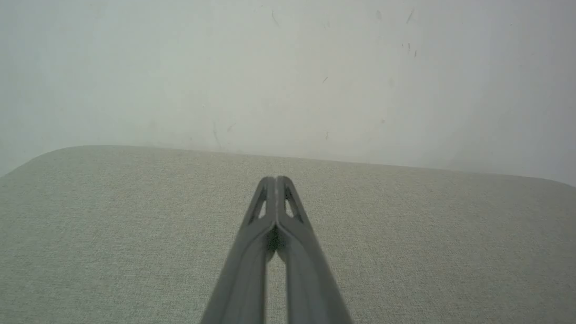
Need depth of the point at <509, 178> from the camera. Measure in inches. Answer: 20.1 inches
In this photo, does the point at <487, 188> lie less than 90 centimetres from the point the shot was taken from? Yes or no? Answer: Yes
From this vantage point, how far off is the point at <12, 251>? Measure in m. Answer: 0.231 metres
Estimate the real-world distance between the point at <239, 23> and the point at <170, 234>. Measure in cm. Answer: 43.1 centimetres
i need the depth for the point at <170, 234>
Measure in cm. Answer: 26.2 centimetres
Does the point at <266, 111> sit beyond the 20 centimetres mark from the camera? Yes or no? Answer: Yes
